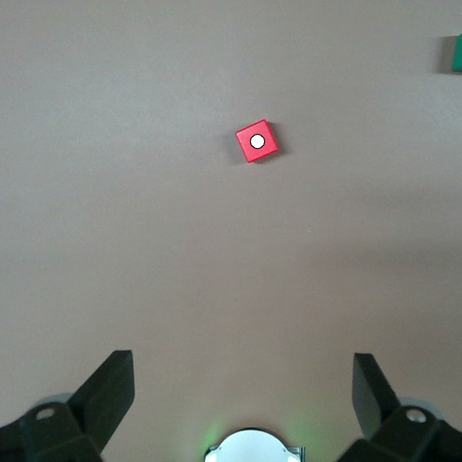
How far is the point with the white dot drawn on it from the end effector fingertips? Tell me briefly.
43.3 centimeters, roughly.
